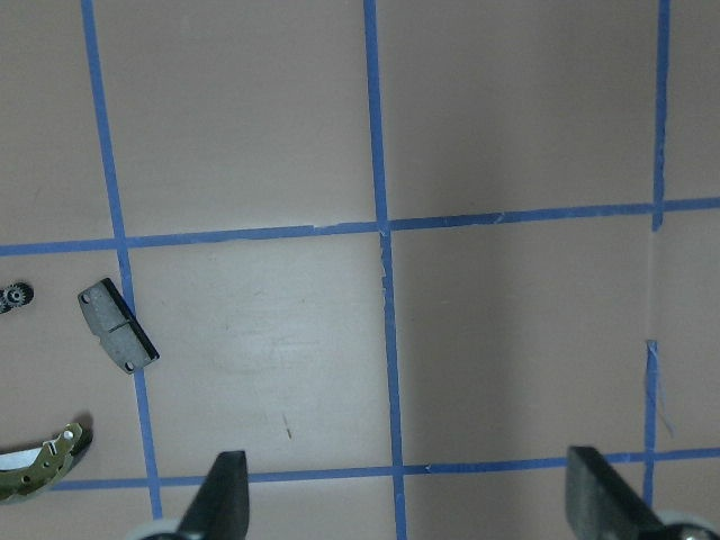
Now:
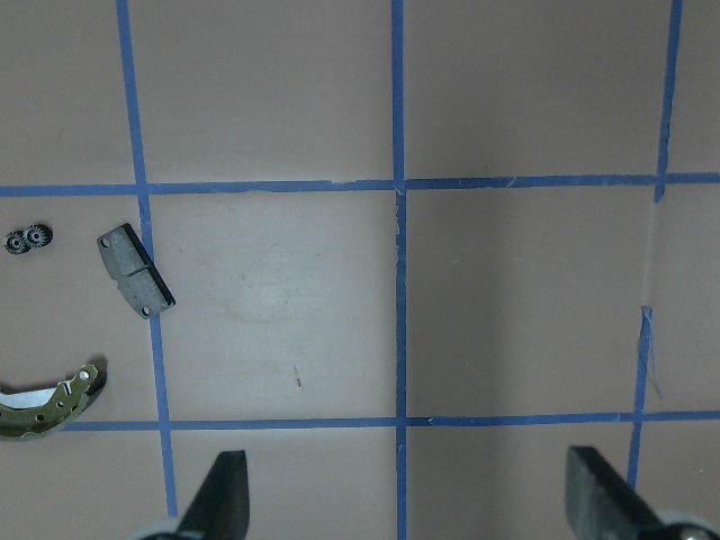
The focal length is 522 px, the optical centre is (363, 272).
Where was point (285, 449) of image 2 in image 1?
[278, 503]
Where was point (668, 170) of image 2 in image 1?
[665, 197]
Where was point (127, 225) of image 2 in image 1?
[107, 280]
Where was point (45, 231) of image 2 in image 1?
[25, 289]
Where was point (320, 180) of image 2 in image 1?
[301, 225]
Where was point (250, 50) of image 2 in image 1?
[223, 97]
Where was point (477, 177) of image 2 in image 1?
[463, 214]
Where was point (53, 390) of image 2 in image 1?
[38, 451]
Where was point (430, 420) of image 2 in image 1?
[427, 467]
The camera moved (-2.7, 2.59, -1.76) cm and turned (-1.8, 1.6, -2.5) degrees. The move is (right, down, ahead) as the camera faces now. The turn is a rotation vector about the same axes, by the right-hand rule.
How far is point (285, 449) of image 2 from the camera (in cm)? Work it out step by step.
In image 1: (278, 503)
Lens distortion: small
Corrected for the turn = (278, 503) rotated by (1.8, -1.6, 2.5) degrees = (255, 481)
Disparity in y = 481 − 449 = 32 px
Pixels from centre = 481 − 272 = 209 px
Depth = (focal length × move down − pixels from centre × move ahead) / disparity = (522 × 2.59 − 209 × (-1.76)) / 32 = (1351.98 − (-367.84)) / 32 = 1719.82 / 32 = 53.7 cm
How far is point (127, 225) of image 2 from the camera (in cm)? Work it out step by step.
In image 1: (107, 280)
Lens distortion: small
Corrected for the turn = (107, 280) rotated by (1.8, -1.6, 2.5) degrees = (89, 252)
Disparity in x = 89 − 127 = -38 px
Pixels from centre = 89 − 363 = -274 px
Depth = (focal length × move right − pixels from centre × move ahead) / disparity = (522 × (-2.7) − (-274) × (-1.76)) / (-38) = (-1409.4 − 482.24) / (-38) = -1891.64 / (-38) = 49.8 cm
